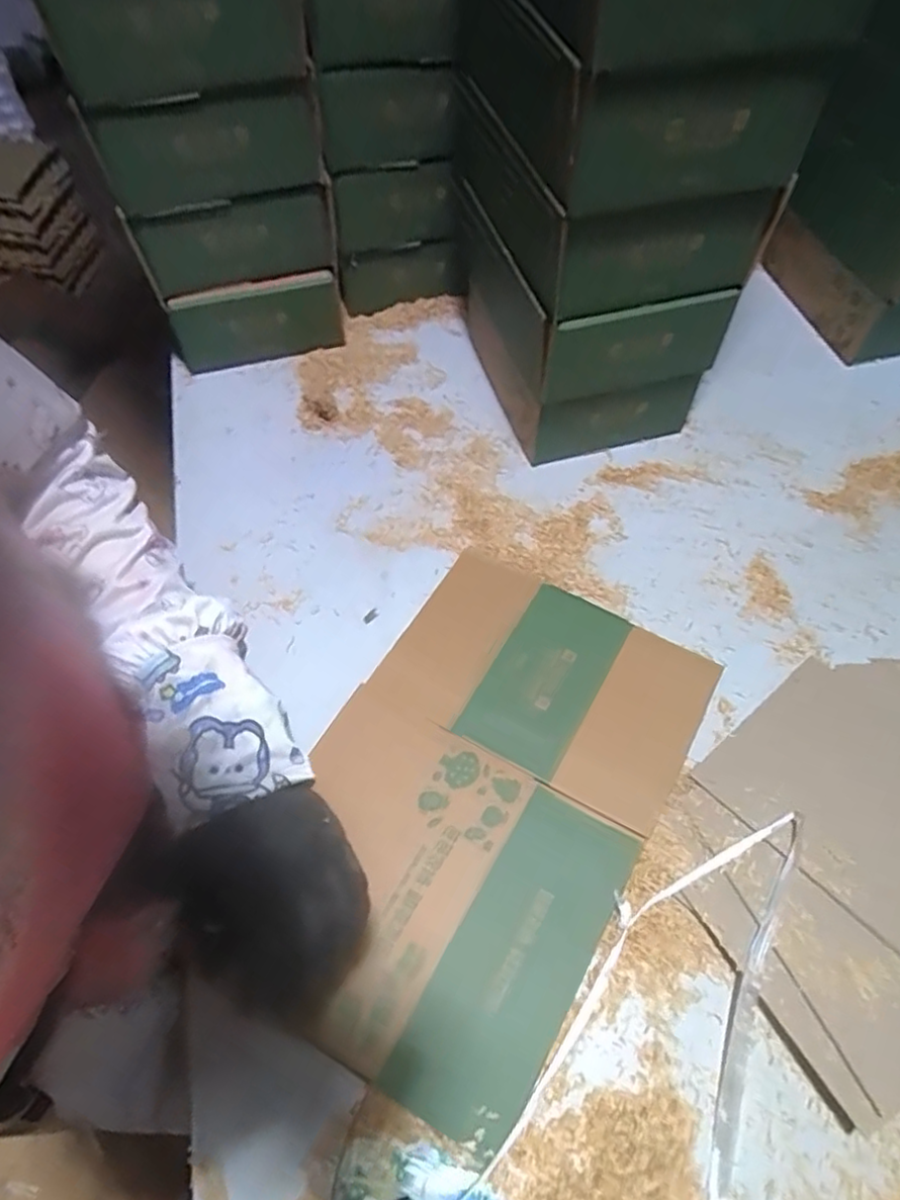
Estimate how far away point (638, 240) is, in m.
0.57
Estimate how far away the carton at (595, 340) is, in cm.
69.4
